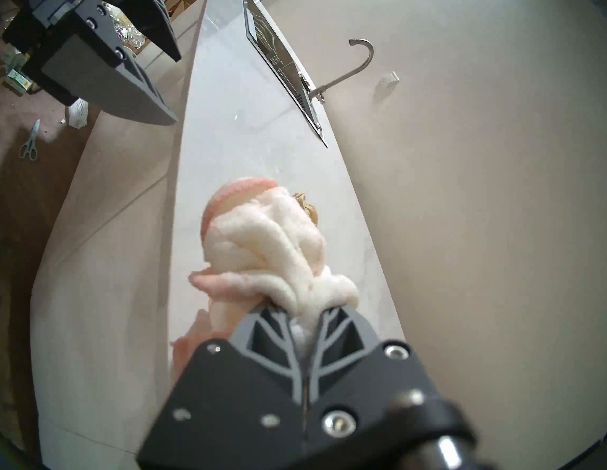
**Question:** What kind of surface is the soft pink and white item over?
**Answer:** It is over a smooth, pale countertop.

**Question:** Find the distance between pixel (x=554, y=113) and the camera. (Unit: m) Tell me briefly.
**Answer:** Maybe 0.87 m.

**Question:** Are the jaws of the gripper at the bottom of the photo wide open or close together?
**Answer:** They are close together, at the soft pink and white item.

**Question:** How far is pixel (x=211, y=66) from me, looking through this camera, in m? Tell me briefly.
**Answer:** Roughly 0.31 m.

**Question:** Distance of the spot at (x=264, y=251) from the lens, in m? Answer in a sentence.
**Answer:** The spot at (x=264, y=251) sits about 0.10 m away.

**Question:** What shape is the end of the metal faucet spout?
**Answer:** It is curved over like a hook.

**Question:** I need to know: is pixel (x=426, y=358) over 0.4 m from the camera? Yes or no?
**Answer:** yes

